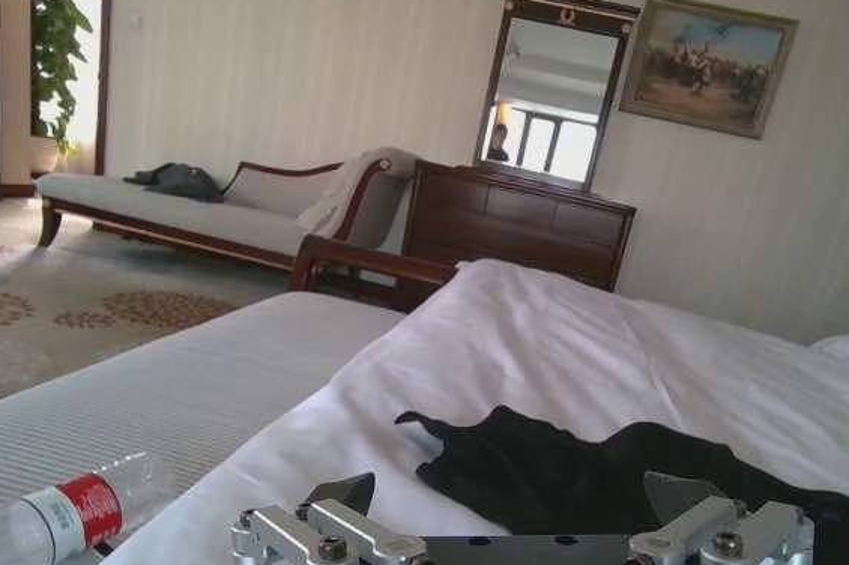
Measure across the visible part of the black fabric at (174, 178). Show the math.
Actual size ≈ 46.3 cm
Edge pixels: (137, 172), (218, 187)
Apparent size = √((218 − 137)² + (187 − 172)²) = 82 px
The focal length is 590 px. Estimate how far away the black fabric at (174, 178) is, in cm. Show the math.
Depth = focal length × actual size ÷ apparent size = 590 × 46.3 ÷ 82 = 333.1 cm
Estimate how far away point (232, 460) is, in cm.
40.8
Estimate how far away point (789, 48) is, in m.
3.170
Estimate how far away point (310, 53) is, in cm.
347.9
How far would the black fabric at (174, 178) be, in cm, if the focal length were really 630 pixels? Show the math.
Depth = focal length × actual size ÷ apparent size = 630 × 46.3 ÷ 82 = 355.7 cm
